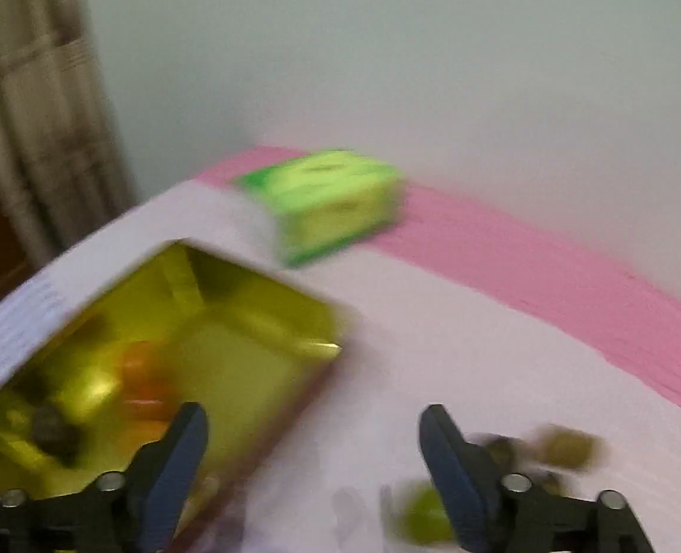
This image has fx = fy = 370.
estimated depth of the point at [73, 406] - 8.2 inches.
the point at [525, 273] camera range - 12.6 inches.
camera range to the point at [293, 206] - 11.6 inches.
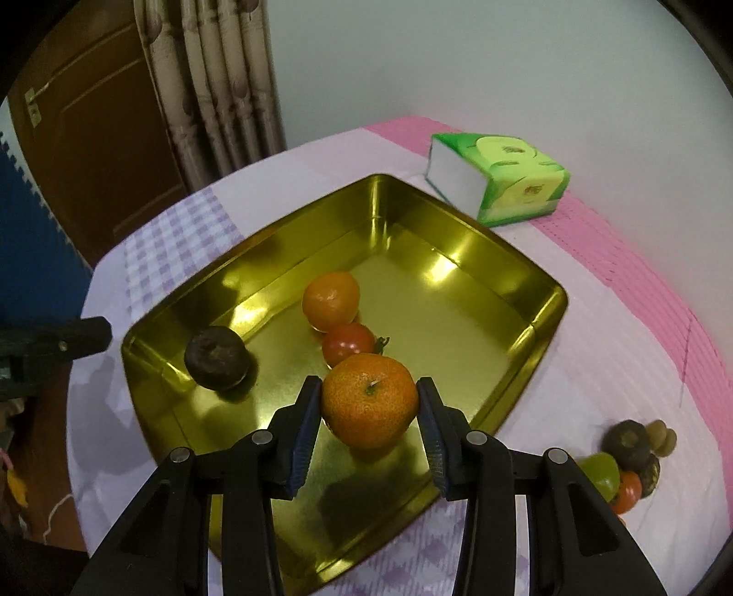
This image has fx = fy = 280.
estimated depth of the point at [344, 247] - 9.0 inches.
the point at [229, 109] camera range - 27.9 inches.
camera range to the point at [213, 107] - 25.8 inches.
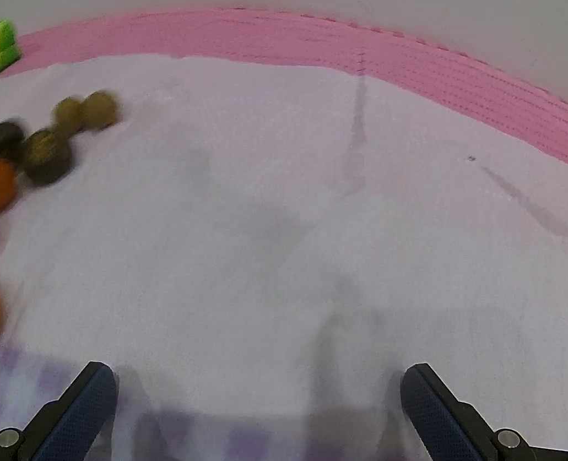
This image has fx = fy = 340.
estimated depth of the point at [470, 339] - 4.9 inches.
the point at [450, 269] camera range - 5.7 inches.
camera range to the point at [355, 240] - 5.9 inches.
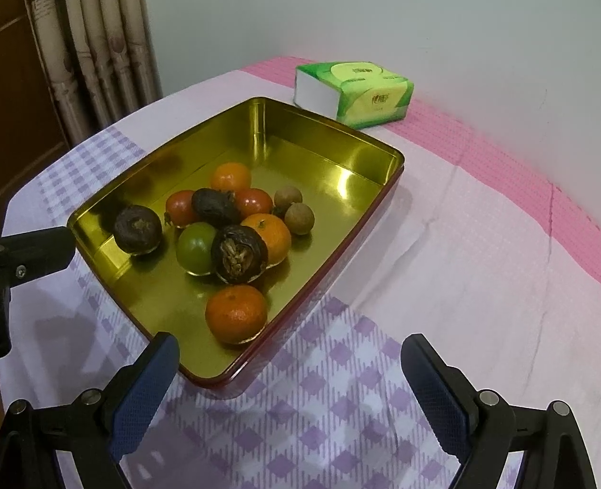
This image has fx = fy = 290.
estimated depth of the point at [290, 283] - 8.4 inches.
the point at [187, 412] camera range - 5.9 inches.
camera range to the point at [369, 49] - 17.1 inches.
